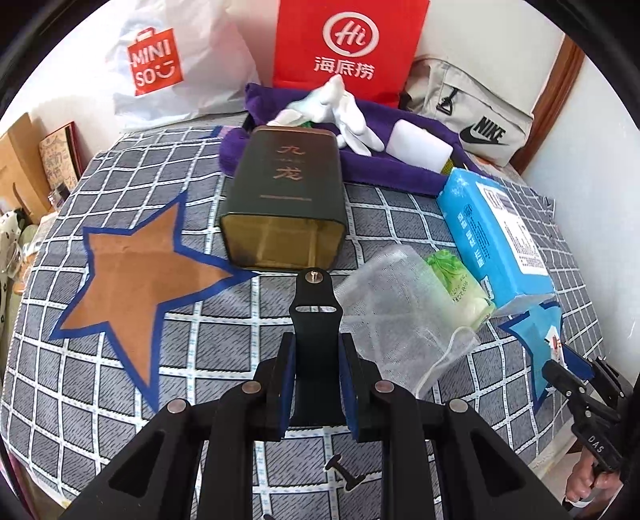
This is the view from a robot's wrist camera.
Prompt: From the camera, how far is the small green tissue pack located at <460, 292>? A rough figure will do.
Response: About 178mm

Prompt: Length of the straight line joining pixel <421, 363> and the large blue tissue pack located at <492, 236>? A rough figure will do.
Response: About 130mm

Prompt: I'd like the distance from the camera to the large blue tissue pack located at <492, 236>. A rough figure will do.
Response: About 179mm

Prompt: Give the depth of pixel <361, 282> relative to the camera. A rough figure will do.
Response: About 194mm

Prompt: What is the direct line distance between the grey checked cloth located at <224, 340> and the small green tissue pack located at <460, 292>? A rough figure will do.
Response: About 184mm

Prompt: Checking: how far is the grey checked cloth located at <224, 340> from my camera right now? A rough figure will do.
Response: About 154mm

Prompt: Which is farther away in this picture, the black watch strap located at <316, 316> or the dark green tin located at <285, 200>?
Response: The dark green tin

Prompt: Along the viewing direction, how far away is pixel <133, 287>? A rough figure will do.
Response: About 158mm

